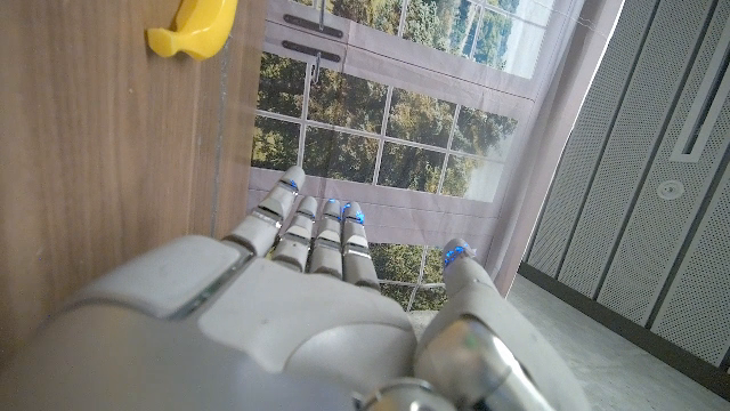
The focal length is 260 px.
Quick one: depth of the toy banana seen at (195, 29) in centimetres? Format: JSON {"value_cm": 18.9}
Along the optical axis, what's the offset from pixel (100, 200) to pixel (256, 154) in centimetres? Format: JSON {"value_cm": 44.4}
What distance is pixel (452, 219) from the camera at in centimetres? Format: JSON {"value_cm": 77.3}
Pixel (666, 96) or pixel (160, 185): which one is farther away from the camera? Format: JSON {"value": "pixel (666, 96)"}
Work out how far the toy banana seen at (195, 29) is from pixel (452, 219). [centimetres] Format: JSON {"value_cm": 71.0}
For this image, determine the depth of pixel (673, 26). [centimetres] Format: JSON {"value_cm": 107.7}
